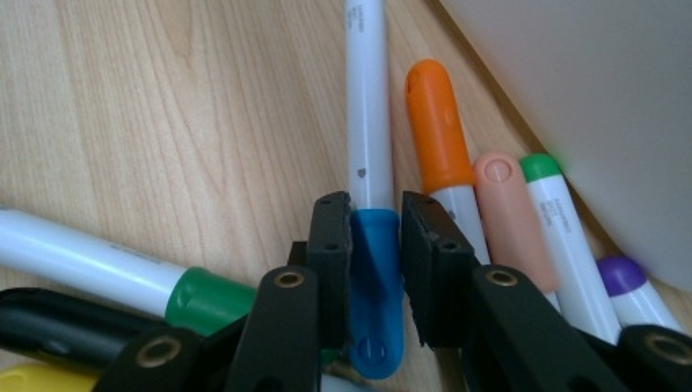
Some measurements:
Question: Do you know how wide the purple cap at pixel (624, 276) is (mm)?
Answer: 12mm

Question: Estimate the distance that separates the blue marker at pixel (369, 164) and the purple cap at pixel (624, 276). (in mm)
Answer: 91mm

Question: Estimate, in the real 3D scene, the distance from the orange marker at pixel (439, 139) to the green-capped marker at pixel (554, 221). (in mm)
Answer: 45mm

